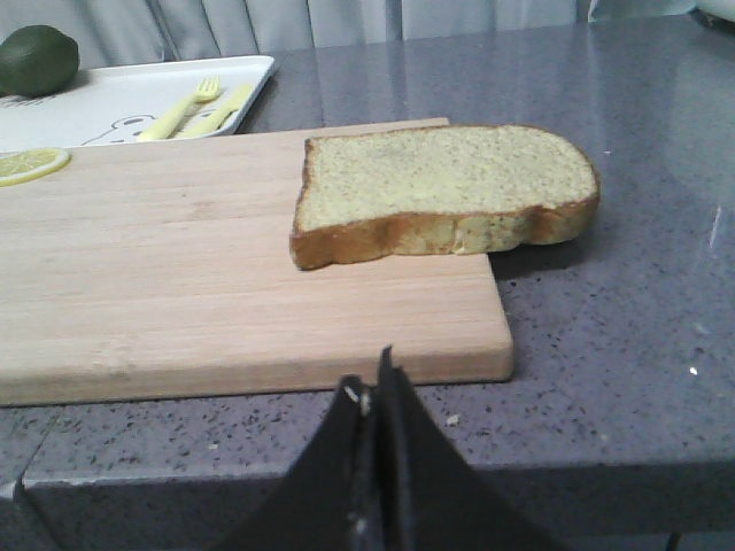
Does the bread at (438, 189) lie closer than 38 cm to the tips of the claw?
yes

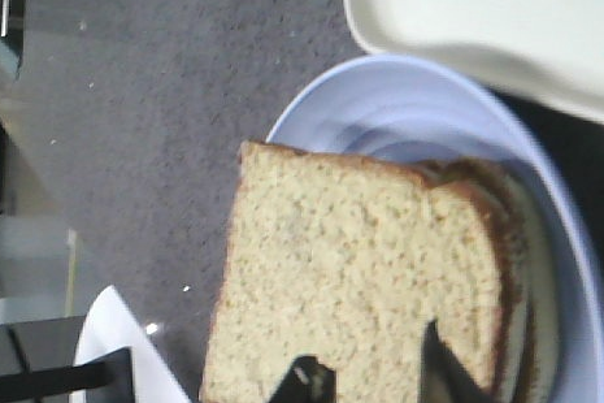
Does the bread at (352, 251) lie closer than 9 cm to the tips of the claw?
no

